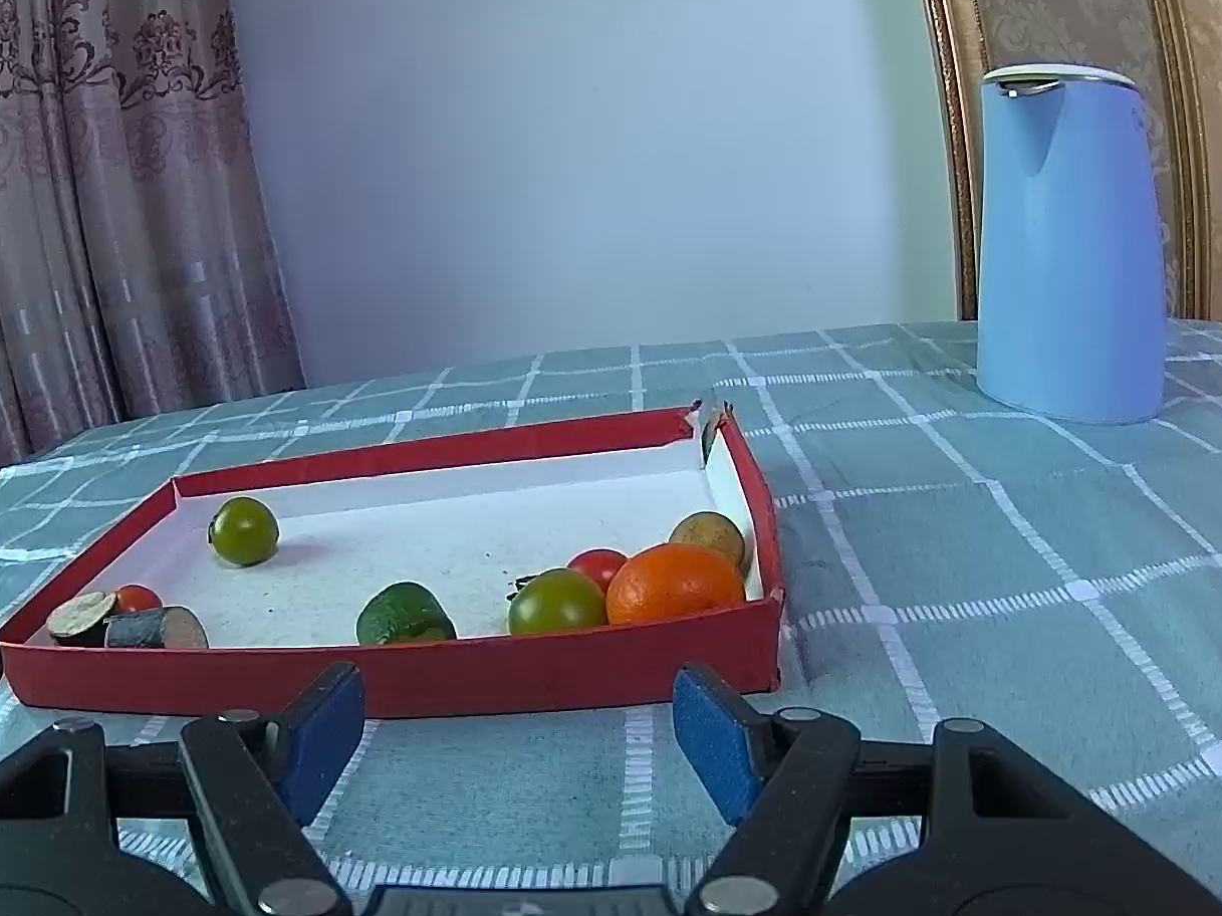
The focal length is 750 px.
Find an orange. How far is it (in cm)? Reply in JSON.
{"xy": [665, 583], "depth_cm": 22.9}
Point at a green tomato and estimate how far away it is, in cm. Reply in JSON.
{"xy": [558, 601], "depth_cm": 24.6}
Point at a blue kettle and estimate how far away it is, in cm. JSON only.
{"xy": [1071, 243], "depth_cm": 35.4}
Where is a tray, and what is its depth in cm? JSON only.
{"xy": [464, 514], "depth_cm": 38.7}
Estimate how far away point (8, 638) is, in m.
0.273
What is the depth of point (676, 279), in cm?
113.8
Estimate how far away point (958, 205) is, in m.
0.819
